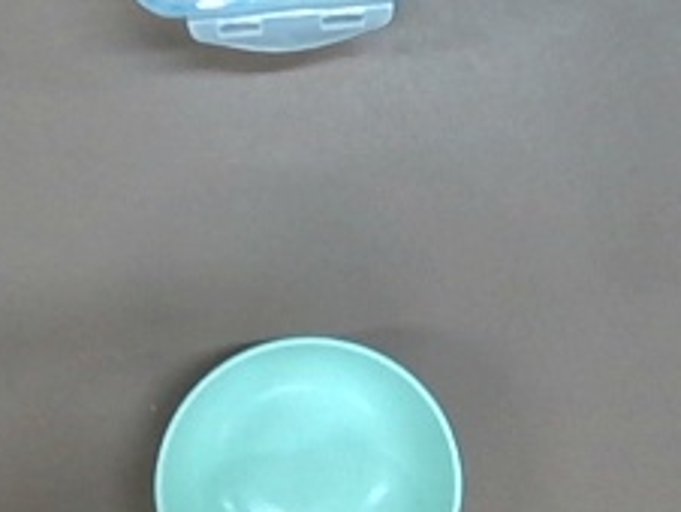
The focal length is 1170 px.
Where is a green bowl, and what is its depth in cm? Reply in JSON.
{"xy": [311, 465], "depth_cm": 56.0}
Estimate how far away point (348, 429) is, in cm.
55.8
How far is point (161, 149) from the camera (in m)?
0.542
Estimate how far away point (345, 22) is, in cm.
47.5
